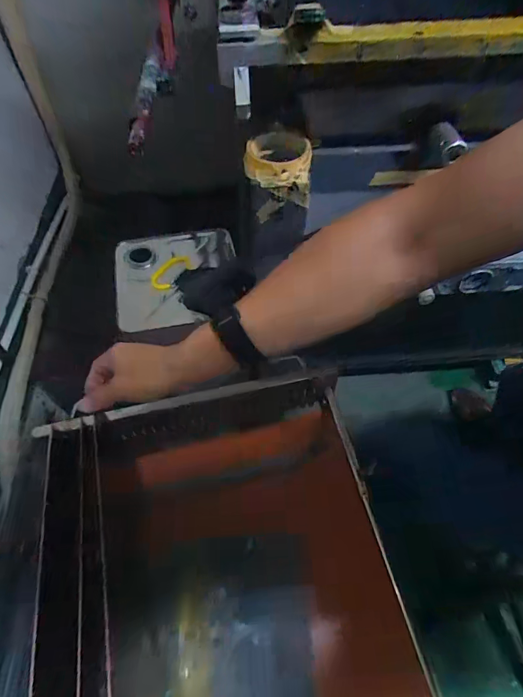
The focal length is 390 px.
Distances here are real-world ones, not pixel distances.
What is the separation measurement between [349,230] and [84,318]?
1.25 metres

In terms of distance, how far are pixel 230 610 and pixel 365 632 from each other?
0.21 m

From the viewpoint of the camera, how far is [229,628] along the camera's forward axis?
584 mm

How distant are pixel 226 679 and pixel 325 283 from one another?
579 mm

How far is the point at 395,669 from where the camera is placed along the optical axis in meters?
0.56

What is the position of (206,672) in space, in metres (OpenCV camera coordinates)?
(-0.079, 0.463, 0.553)

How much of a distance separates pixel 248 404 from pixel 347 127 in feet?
1.35

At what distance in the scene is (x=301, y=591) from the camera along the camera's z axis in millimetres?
616

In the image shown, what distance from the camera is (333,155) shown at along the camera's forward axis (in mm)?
561

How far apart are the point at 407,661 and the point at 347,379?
0.42 metres

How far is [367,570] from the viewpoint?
2.066 ft

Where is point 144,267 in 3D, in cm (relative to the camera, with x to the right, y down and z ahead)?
(-23.3, -16.2, 77.3)

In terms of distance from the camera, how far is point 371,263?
32.3 cm

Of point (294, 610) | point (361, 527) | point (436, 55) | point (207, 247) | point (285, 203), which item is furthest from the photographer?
point (207, 247)

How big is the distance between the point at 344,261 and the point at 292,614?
556 millimetres

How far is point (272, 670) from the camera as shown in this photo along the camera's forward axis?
559mm

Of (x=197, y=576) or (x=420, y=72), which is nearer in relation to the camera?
(x=420, y=72)

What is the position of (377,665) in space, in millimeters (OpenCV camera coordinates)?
(169, 459, 561)

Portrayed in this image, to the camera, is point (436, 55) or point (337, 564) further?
point (337, 564)

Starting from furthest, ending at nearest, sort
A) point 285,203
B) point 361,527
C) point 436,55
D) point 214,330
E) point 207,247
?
point 207,247 → point 361,527 → point 285,203 → point 436,55 → point 214,330

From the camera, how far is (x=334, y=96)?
0.47m

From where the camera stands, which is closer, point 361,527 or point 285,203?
point 285,203

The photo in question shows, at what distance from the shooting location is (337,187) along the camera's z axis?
0.59 metres
